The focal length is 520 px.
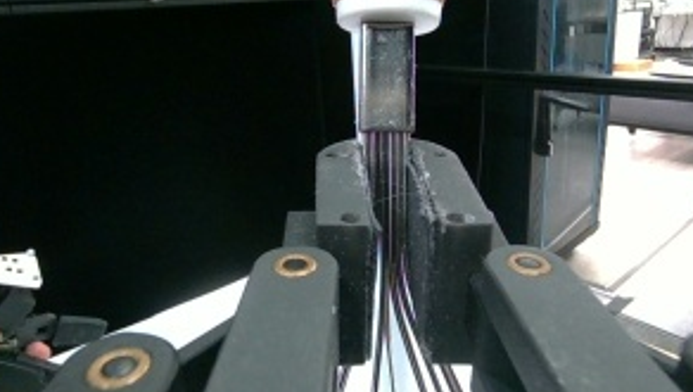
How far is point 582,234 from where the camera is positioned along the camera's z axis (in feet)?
6.901

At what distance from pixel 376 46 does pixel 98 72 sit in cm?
119.3

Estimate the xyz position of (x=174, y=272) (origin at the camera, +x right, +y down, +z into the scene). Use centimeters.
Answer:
(-44.1, 19.4, 133.8)

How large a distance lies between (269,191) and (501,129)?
0.722 m

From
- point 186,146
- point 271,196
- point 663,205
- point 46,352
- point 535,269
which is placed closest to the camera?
point 535,269

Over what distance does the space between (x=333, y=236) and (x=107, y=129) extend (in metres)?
1.228

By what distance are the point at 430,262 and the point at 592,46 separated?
193.7 centimetres

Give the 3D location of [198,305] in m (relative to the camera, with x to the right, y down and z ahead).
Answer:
(-0.168, 0.123, 0.593)

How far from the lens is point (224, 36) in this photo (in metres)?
1.281

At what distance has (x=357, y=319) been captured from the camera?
0.083 meters

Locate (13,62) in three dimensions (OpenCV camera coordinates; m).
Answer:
(-0.673, -0.269, 1.031)

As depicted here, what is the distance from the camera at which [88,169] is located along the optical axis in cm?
116.5

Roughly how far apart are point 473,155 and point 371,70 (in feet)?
4.983

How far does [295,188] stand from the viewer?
1.512 metres

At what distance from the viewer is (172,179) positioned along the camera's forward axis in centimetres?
128.2

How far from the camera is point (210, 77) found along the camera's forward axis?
50.52 inches

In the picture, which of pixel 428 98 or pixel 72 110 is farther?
pixel 428 98

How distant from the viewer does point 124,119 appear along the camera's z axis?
46.71 inches

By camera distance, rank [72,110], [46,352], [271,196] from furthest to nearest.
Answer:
[271,196], [72,110], [46,352]

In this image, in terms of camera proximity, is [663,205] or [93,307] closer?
[93,307]

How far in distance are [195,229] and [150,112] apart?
320 millimetres

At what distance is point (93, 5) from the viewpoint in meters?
1.021

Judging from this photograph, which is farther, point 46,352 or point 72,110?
point 72,110
